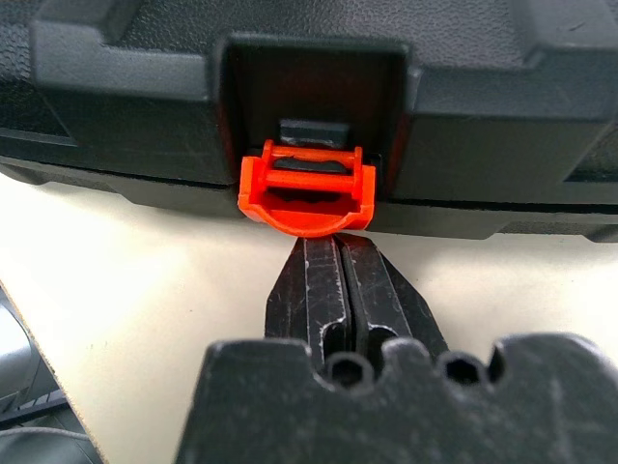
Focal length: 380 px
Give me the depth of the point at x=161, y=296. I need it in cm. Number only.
11.1
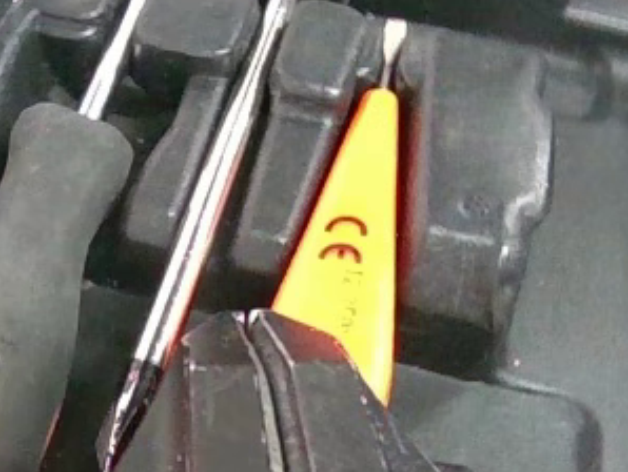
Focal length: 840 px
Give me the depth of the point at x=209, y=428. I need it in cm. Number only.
6.8
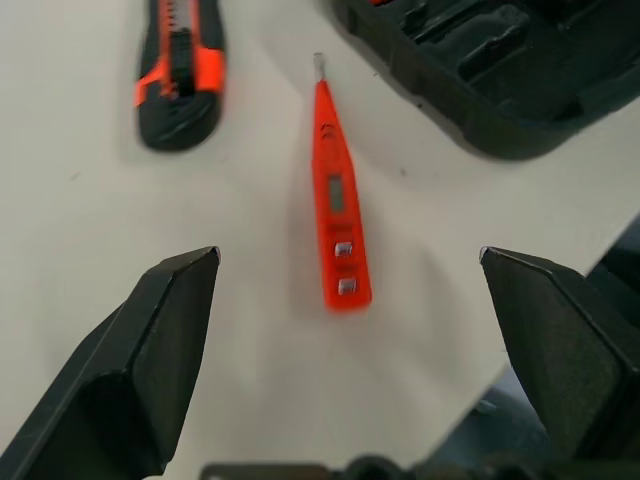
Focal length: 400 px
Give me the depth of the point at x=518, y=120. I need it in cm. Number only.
14.4
